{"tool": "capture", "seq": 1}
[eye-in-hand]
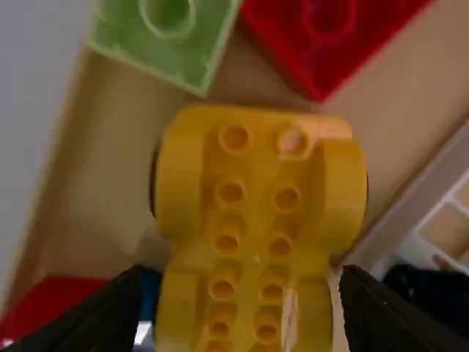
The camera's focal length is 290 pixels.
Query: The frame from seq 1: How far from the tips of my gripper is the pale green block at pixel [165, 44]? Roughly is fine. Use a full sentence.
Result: Measured at the fingertips, my distance to the pale green block at pixel [165, 44] is 7 centimetres.
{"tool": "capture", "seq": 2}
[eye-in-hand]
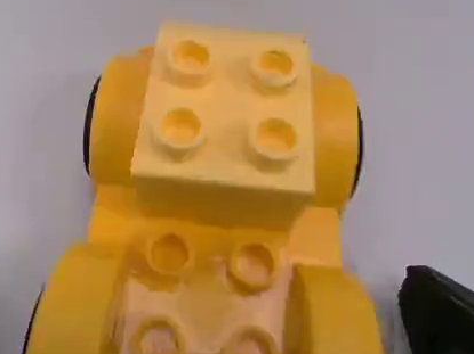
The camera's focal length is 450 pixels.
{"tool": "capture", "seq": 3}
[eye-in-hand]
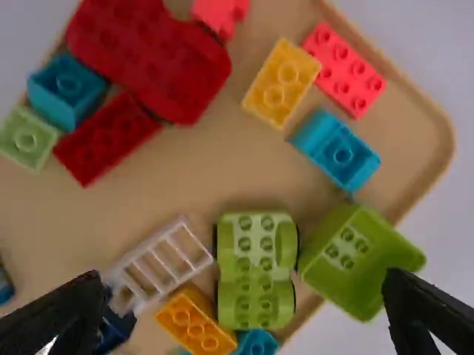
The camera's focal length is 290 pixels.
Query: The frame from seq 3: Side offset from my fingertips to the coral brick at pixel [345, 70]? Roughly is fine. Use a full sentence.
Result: The TCP must translate sideways to align with the coral brick at pixel [345, 70], by 7 centimetres to the right.
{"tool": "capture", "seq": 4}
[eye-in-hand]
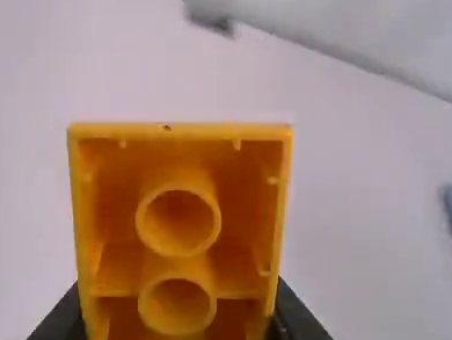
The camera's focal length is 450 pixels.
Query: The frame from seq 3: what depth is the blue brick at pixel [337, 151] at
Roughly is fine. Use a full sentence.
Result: The blue brick at pixel [337, 151] appears at a camera distance of 20 centimetres.
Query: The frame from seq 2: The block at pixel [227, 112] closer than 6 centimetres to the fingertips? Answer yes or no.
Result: yes
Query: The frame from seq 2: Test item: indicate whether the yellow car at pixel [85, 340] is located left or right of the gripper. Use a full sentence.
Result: Measured against the claw, the yellow car at pixel [85, 340] lies left.
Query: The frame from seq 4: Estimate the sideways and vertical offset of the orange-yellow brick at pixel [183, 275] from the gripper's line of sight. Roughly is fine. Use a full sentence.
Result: The alignment correction needed for the orange-yellow brick at pixel [183, 275] in the tool frame is 0 centimetres to the right and 2 centimetres up.
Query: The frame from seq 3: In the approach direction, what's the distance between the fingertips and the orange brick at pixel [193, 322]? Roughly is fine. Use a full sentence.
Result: For the fingertips to be even with the orange brick at pixel [193, 322], the arm must advance 8 centimetres.
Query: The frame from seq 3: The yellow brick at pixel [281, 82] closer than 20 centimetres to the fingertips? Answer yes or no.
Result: yes
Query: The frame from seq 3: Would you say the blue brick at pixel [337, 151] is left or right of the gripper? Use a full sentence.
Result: In the photo, the blue brick at pixel [337, 151] is found to the right of the gripper.
